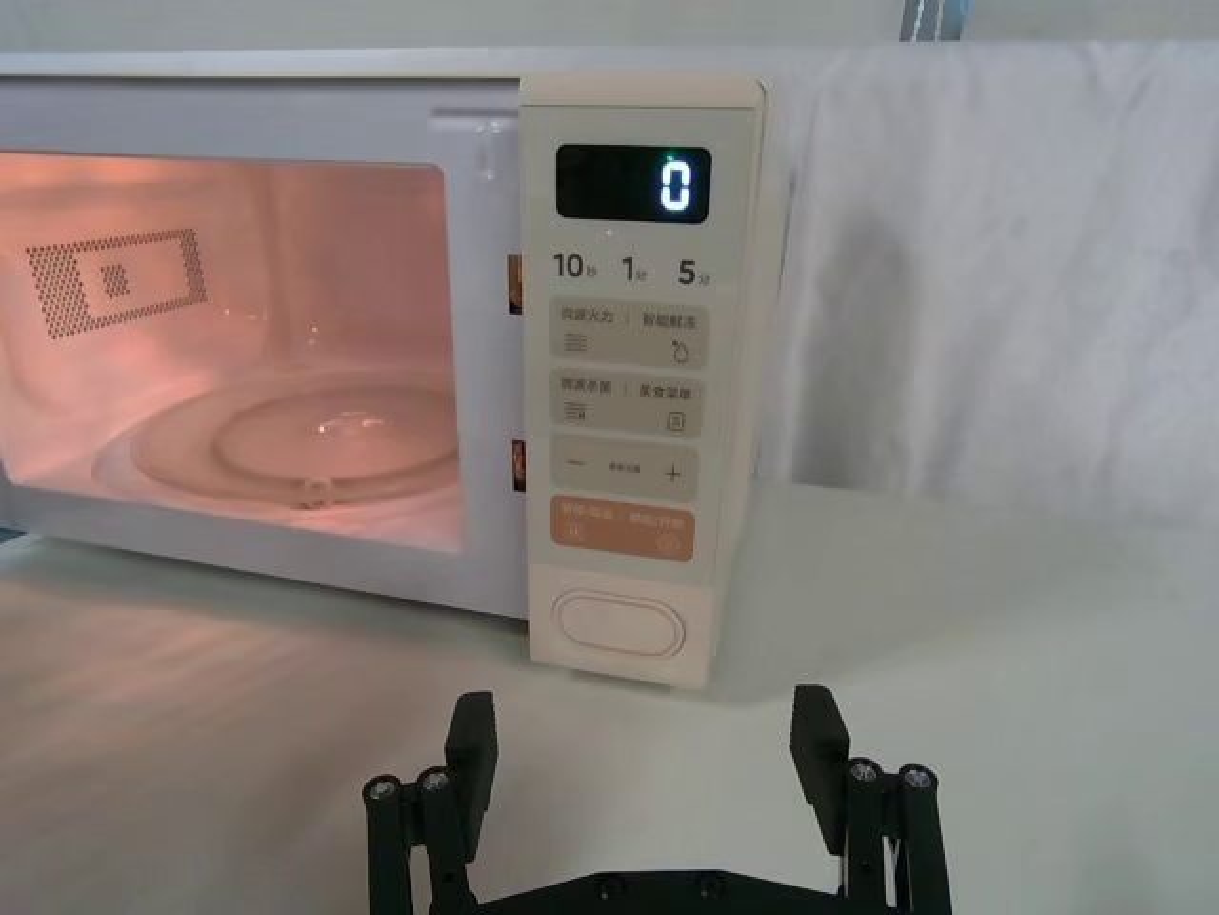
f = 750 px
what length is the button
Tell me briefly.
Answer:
The overall length of the button works out to 0.056 metres.
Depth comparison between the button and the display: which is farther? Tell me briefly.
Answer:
Of the two, the button and the display, the farther is the button.
